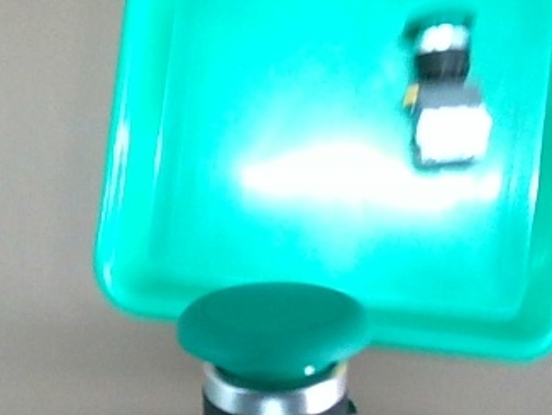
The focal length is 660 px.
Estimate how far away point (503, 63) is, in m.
0.362
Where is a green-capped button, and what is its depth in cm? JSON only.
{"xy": [271, 329], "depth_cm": 13.1}
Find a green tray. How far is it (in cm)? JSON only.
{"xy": [290, 9], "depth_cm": 36.4}
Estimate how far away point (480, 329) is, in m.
0.349
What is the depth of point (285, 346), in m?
0.125
